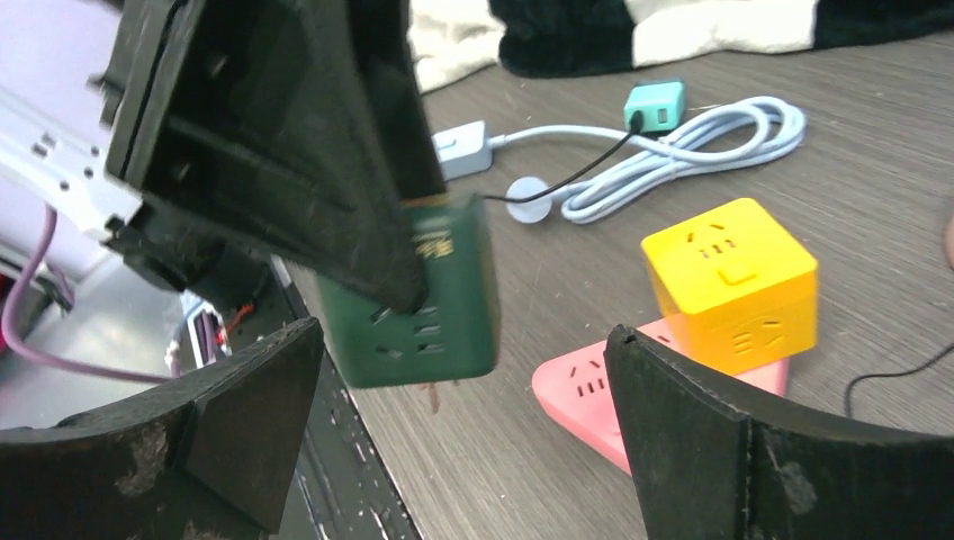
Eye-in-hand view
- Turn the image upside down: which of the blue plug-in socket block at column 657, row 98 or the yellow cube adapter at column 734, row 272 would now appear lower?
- the blue plug-in socket block
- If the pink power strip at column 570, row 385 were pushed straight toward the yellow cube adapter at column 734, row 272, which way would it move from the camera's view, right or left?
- right
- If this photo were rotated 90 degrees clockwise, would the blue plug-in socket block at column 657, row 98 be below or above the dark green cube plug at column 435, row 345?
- below
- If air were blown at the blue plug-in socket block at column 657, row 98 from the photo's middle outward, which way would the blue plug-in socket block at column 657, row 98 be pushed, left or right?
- right
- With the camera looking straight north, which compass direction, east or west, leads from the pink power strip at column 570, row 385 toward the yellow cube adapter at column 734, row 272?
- east
